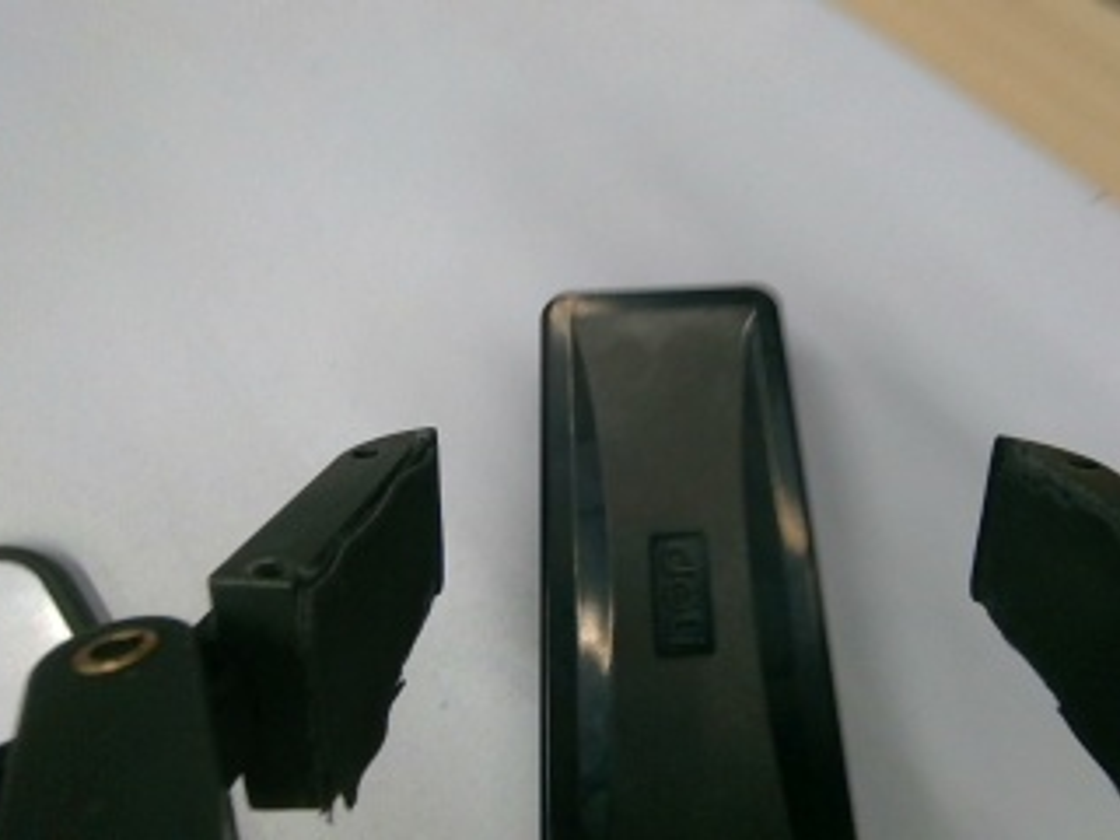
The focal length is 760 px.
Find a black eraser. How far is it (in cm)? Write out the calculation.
Location: (687, 579)
Edge pixels: (544, 563), (813, 563)
Span in the image = 813 - 544 = 269 px
True span ~ 4.7 cm
Depth = focal length * true span / span in the image = 760 * 4.7 / 269 = 13.3 cm
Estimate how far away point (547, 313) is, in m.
0.154
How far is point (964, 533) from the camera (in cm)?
16.5
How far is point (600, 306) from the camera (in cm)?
15.4
